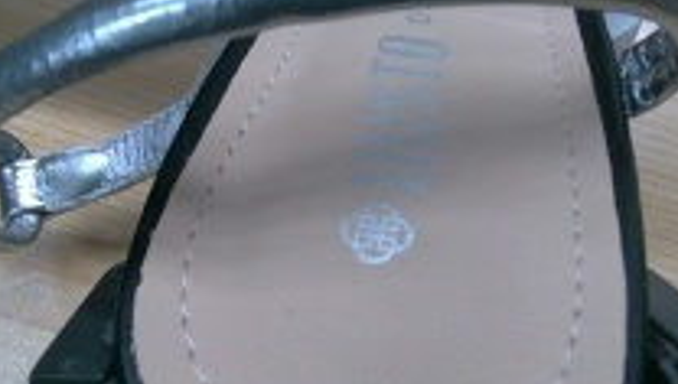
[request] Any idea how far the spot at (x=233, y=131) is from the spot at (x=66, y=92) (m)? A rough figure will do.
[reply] approximately 0.10 metres
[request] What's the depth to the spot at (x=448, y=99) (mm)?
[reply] approximately 78 millimetres
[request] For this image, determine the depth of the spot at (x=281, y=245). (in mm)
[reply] approximately 65 millimetres
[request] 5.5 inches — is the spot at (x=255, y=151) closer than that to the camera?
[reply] yes
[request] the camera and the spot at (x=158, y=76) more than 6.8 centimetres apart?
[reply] yes
